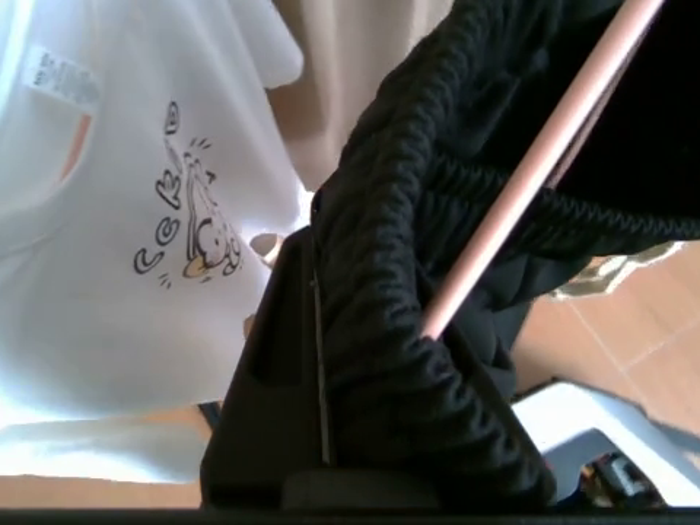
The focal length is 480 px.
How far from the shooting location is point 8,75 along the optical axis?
22.3 centimetres

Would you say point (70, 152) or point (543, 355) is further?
point (543, 355)

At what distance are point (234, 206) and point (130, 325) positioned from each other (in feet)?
1.001

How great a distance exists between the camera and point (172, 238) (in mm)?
431

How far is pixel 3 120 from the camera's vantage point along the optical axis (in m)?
0.224

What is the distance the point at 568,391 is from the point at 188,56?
2.942 ft

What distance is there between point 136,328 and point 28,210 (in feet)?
0.644

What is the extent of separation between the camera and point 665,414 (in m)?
1.190

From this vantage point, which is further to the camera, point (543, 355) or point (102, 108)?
point (543, 355)

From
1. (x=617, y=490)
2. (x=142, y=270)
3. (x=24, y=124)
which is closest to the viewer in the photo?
(x=24, y=124)

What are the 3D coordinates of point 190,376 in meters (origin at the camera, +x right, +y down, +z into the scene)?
(-0.180, 0.128, 0.515)

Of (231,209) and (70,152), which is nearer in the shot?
(70,152)

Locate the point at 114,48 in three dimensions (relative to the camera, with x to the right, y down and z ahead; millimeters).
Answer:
(-156, -142, 298)

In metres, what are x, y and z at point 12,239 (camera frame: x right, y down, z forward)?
(-0.187, -0.013, 0.245)

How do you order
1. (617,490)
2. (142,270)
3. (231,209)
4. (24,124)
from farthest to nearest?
(617,490)
(231,209)
(142,270)
(24,124)

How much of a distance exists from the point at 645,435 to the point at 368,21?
90.3 centimetres

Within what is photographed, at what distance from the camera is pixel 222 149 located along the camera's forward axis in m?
0.569

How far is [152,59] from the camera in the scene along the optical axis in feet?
1.186

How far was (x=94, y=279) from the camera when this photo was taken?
0.342 metres

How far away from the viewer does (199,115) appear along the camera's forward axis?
1.578 ft

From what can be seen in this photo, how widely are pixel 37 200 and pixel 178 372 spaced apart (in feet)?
0.921

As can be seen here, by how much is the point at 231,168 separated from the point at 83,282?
32.1cm

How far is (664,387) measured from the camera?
3.972ft
